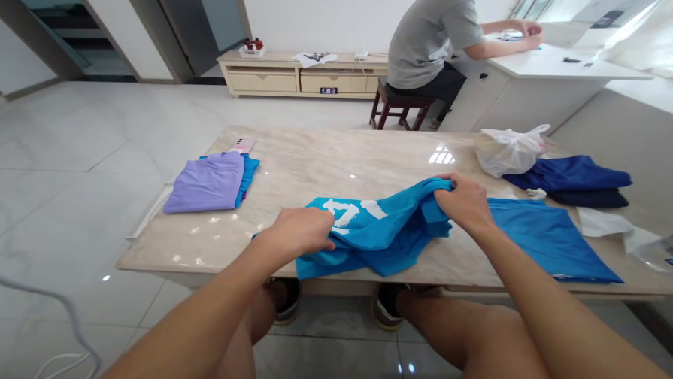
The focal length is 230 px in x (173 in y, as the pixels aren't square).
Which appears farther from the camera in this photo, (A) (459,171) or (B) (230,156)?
(A) (459,171)

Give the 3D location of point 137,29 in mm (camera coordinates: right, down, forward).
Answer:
(-1787, -1891, 1713)

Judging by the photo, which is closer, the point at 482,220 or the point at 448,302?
the point at 482,220

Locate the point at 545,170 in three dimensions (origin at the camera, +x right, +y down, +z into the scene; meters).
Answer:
(0.620, -0.081, 0.731)

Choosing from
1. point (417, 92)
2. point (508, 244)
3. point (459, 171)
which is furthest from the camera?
point (417, 92)

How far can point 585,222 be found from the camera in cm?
67.1

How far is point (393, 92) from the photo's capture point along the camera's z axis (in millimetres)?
1324

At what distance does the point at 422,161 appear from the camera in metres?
0.830

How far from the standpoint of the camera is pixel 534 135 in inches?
27.78

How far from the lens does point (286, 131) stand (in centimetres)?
90.7

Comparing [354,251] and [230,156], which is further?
[230,156]

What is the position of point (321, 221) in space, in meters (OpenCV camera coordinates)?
(-0.022, 0.055, 0.338)

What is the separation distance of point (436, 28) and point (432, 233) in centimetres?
110.4

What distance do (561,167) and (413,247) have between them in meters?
0.588

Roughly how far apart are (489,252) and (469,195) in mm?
107

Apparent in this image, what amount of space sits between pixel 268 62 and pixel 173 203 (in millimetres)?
1753

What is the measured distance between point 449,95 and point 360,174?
3.301 ft

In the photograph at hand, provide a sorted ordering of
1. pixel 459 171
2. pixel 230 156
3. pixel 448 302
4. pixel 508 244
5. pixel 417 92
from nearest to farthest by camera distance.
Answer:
1. pixel 508 244
2. pixel 448 302
3. pixel 230 156
4. pixel 459 171
5. pixel 417 92

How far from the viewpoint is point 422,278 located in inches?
21.62

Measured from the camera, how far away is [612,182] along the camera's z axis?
2.377 feet

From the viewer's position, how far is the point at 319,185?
700 millimetres

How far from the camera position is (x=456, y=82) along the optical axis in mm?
1193

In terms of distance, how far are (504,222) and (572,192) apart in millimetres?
290
